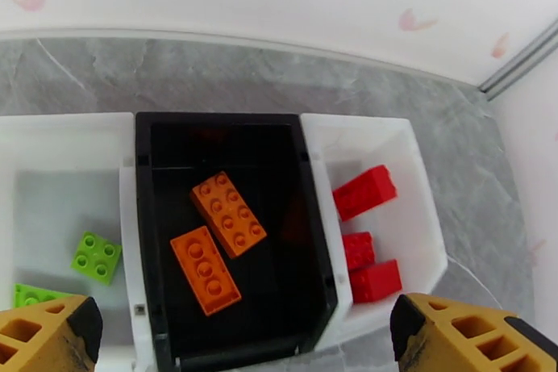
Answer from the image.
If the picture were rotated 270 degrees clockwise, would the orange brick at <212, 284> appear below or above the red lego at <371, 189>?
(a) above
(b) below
b
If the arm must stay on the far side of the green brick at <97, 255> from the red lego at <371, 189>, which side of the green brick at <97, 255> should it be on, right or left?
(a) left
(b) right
a
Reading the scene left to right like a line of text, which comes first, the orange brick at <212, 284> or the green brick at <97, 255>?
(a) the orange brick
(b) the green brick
b
